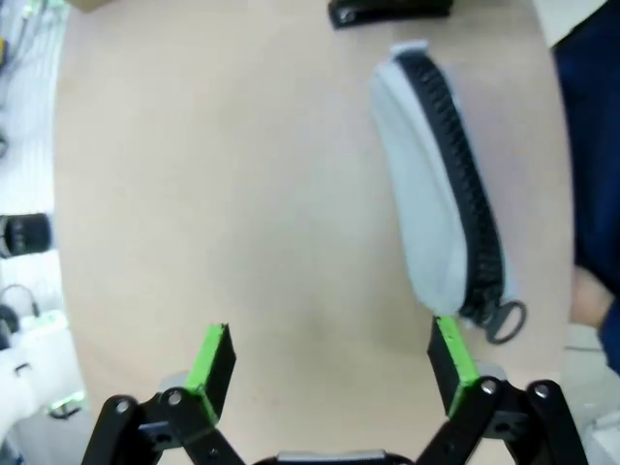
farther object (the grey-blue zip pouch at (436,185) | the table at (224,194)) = The table.
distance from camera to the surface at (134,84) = 338 mm.
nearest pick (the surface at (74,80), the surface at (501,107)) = The surface at (501,107).
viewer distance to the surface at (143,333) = 364 mm.
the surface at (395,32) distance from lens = 294 mm.
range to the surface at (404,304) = 317 mm.
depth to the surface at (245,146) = 326 mm.
